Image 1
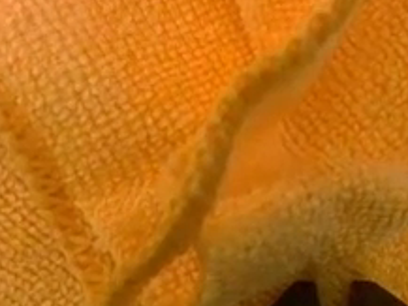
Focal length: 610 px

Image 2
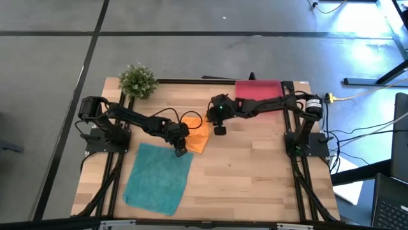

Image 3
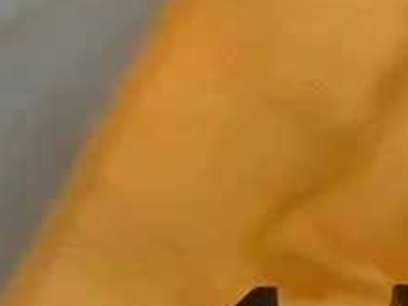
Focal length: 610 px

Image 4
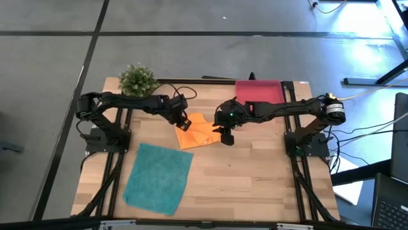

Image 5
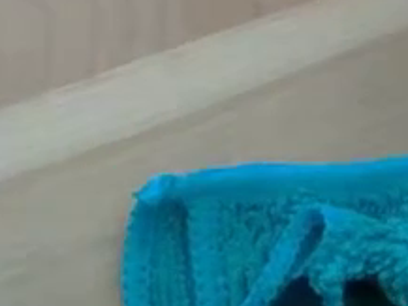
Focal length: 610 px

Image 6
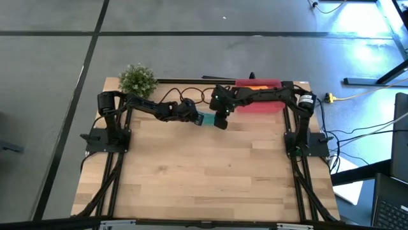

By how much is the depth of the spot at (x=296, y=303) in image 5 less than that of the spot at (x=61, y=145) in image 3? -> 1.9 inches.
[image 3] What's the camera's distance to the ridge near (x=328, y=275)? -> 5.7 inches.
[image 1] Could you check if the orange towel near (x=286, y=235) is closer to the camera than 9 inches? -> Yes.
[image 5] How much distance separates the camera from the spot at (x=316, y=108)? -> 4.1 inches.
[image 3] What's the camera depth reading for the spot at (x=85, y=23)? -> 5.6 inches.
